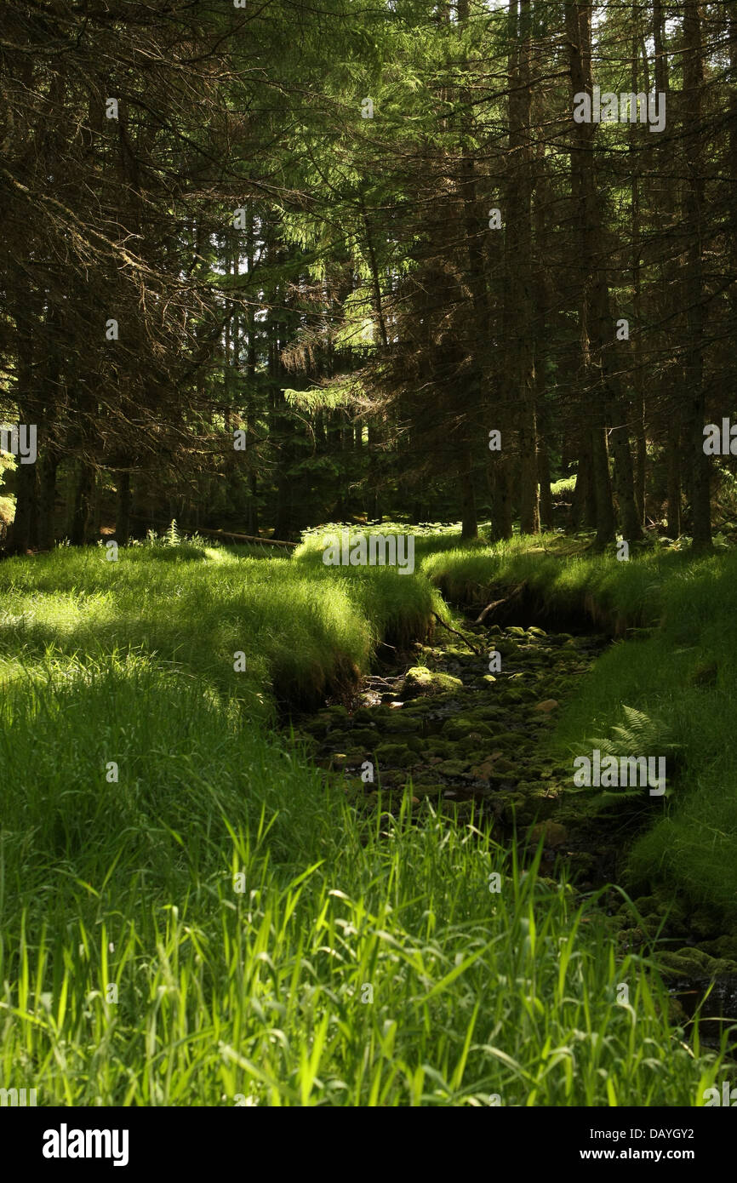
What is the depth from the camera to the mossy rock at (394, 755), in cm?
726.6
